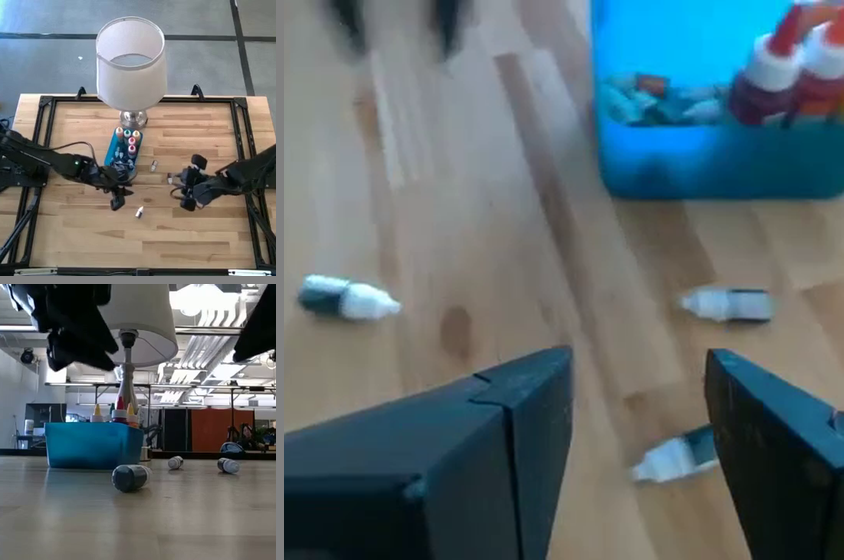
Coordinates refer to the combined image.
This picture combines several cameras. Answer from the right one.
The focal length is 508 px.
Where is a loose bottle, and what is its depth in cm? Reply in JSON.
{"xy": [675, 456], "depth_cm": 23.5}
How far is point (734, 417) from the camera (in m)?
0.089
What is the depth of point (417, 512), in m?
0.036
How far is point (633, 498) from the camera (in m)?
0.237
